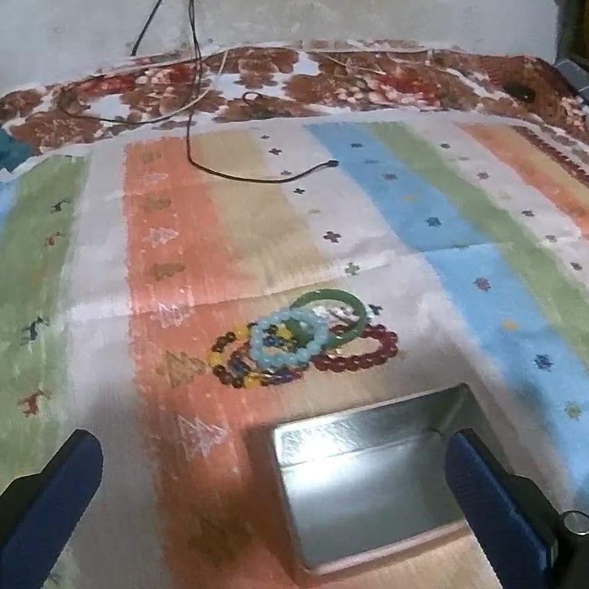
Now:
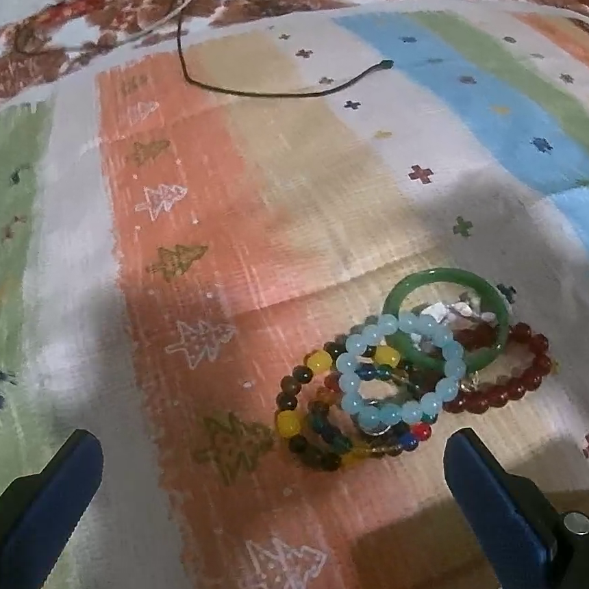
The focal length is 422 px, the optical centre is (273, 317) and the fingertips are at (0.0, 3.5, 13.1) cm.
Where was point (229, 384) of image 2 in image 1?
[184, 337]
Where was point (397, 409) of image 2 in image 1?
[283, 359]
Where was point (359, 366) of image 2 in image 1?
[265, 336]
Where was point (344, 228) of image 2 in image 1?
[274, 264]
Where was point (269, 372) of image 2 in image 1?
[210, 333]
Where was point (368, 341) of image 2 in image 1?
[272, 322]
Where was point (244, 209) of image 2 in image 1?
[213, 247]
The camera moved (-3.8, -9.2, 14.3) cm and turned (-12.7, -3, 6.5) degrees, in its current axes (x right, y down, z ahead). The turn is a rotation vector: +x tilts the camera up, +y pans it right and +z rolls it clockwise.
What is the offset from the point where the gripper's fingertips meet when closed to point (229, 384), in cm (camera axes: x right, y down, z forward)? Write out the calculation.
Match in image 1: (184, 337)
Lens distortion: small
Corrected for the turn = (184, 337) rotated by (12.7, 3, -6.5) degrees = (203, 252)
Disparity in y = 252 - 384 = -132 px
Pixels from centre = 252 - 317 = -65 px
Depth = (focal length · move down - pixels from centre · move ahead) / disparity = (422 · (-9.2) - (-65) · 14.3) / (-132) = (-3882.4 - (-929.5)) / (-132) = -2952.9 / (-132) = 22.4 cm
Right of the camera = (x - centre x) · depth / focal length = (229 - 273) · 22.4 / 422 = -2.3 cm
Down from the camera = (y - centre y) · depth / focal length = (384 - 317) · 22.4 / 422 = 3.6 cm
Offset = (right, down, depth) - fingertips = (-2.3, 3.6, 22.4) - (0.0, 3.5, 13.1) = (-2.3, 0.1, 9.3) cm
Between the fingers? no
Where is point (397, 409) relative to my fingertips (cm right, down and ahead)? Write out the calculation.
Match in image 1: (283, 359)
Lens distortion: small
Corrected for the turn = (283, 359) rotated by (12.7, 3, -6.5) degrees = (305, 263)
Disparity in y = 263 - 409 = -146 px
Pixels from centre = 263 - 317 = -54 px
Depth = (focal length · move down - pixels from centre · move ahead) / disparity = (422 · (-9.2) - (-54) · 14.3) / (-146) = (-3882.4 - (-772.2)) / (-146) = -3110.2 / (-146) = 21.3 cm
Right of the camera ≈ 6.6 cm
Down from the camera ≈ 4.8 cm
Offset = (right, down, depth) - fingertips = (6.6, 4.8, 21.3) - (0.0, 3.5, 13.1) = (6.6, 1.3, 8.2) cm
Between the fingers? no
